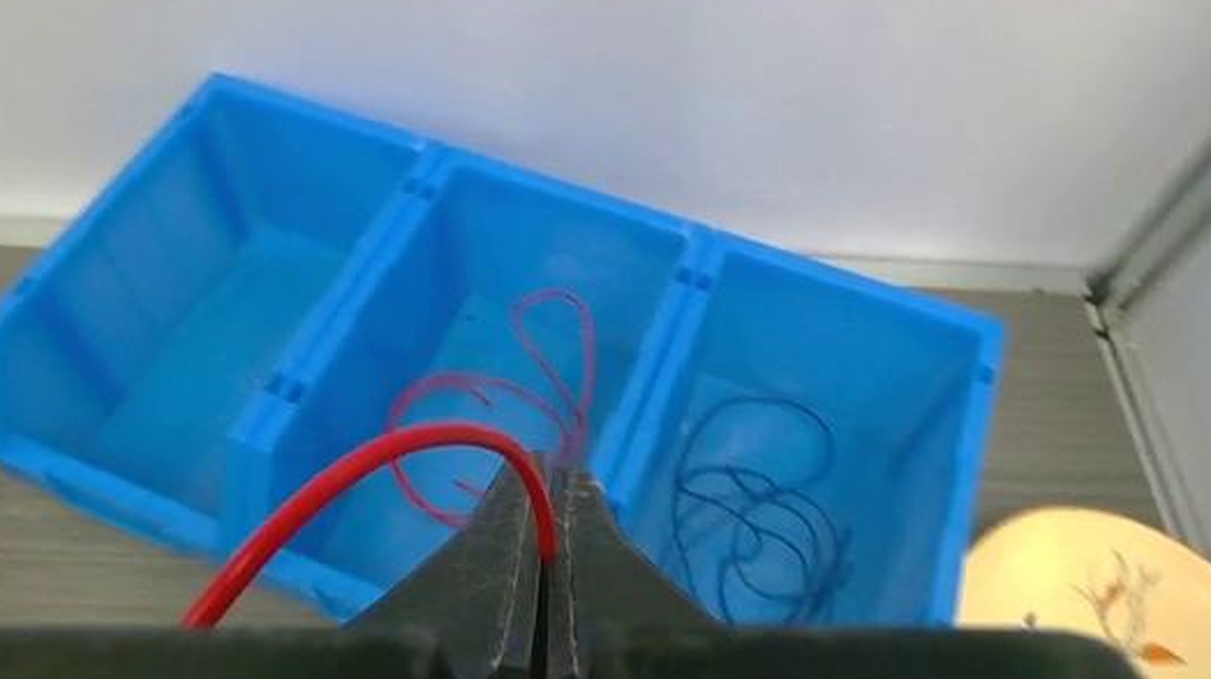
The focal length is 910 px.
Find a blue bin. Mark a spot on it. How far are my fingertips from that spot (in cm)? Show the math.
Where the fingertips would meet: pixel (545, 487), depth ≈ 14.9 cm
Blue bin: pixel (290, 262), depth ≈ 58.3 cm
Ahead = object depth - fingertip depth = 58.3 - 14.9 = 43.4 cm
Right of the fingertips ≈ -17.3 cm
Down from the fingertips ≈ -9.3 cm
Distance = √(ahead² + right² + down²) = √(43.4² + (-17.3)² + (-9.3)²) = 47.6 cm
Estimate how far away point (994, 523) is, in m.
0.51
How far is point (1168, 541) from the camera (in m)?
0.48
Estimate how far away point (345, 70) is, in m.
0.51
